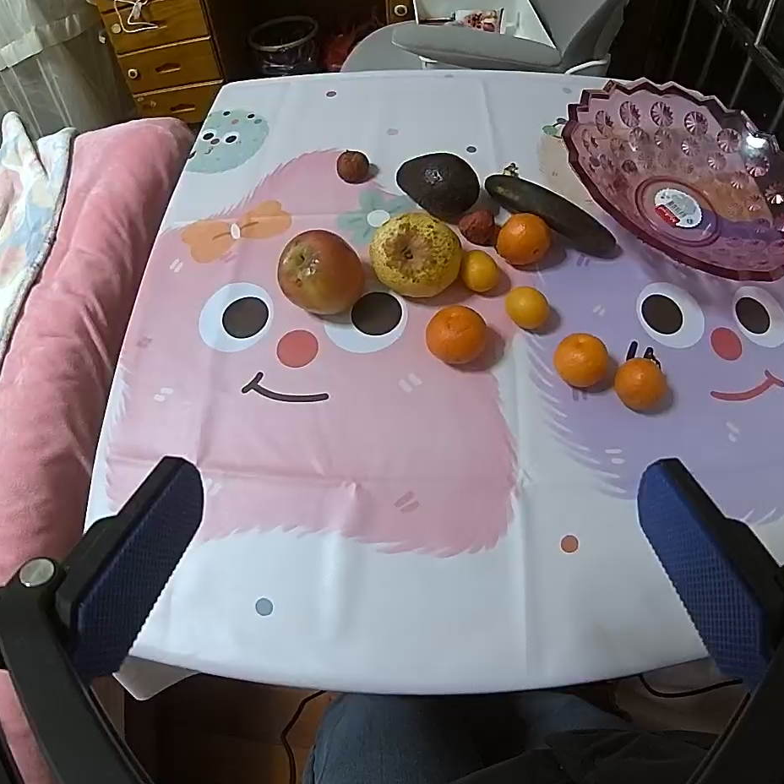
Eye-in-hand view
> What's the red apple's width?
1: 147 mm
2: 34 mm
3: 71 mm
3: 71 mm
> Which is closer to the camera if you compare the cartoon-print cloth at 415,523 and the pink bowl?
1: the pink bowl
2: the cartoon-print cloth
2: the cartoon-print cloth
> What is the distance between the camera and the avocado at 443,183?
1: 444 mm
2: 266 mm
1: 444 mm
> Tell me the distance from the viewpoint to the red apple.
1: 574 mm
2: 176 mm
3: 387 mm
4: 261 mm
3: 387 mm
